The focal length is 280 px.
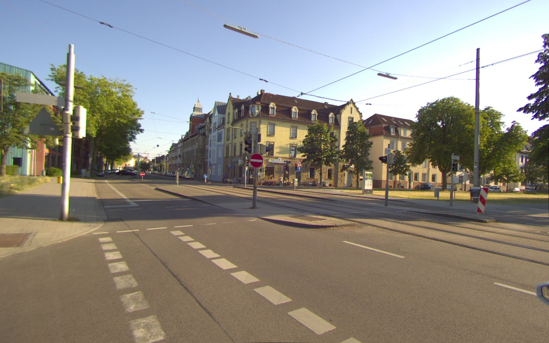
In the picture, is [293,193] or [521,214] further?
[293,193]

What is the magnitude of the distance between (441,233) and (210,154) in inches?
2545

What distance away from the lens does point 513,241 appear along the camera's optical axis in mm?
6810

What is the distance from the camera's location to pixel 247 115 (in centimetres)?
4956

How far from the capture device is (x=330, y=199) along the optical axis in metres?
17.4

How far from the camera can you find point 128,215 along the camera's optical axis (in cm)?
907

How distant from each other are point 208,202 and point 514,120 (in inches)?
2327

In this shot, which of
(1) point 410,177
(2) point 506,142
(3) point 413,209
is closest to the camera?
(3) point 413,209

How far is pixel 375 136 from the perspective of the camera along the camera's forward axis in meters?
63.5

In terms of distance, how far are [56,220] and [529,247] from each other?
11.5m

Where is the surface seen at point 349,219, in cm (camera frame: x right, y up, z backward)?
(214, -131, -827)

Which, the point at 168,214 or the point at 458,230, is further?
the point at 168,214

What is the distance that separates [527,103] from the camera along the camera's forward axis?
2179 cm

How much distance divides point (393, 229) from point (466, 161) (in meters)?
50.6

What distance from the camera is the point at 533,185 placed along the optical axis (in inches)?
2789

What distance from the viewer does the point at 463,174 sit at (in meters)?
74.9

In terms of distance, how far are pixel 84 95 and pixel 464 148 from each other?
60784 mm

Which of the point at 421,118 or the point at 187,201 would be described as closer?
the point at 187,201

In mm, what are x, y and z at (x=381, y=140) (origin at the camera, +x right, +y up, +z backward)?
(23098, 7059, -61993)

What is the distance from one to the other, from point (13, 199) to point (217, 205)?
24.7 ft

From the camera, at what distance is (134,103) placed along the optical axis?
47.3m

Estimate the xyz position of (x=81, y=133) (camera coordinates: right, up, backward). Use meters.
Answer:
(-5.69, 1.13, -8.21)

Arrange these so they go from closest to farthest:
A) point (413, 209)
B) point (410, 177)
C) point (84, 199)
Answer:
point (84, 199), point (413, 209), point (410, 177)
